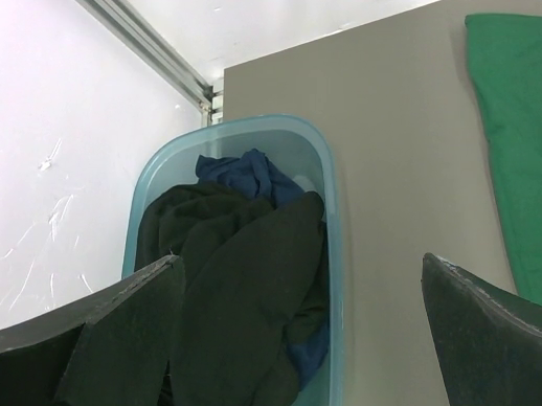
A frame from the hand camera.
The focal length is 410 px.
Query: Which is farther out, the point at (x=141, y=178) or the point at (x=256, y=59)? Tell me briefly.
Result: The point at (x=256, y=59).
Query: How far off is the point at (x=251, y=311) from whoever took this picture in inches? Tell me briefly.
Result: The camera is 14.4 inches from the point at (x=251, y=311).
Query: Tell me how far into the scene the point at (x=134, y=354) sits, measured from the camera. [inches] Tell me briefly.
Result: Depth: 4.3 inches.
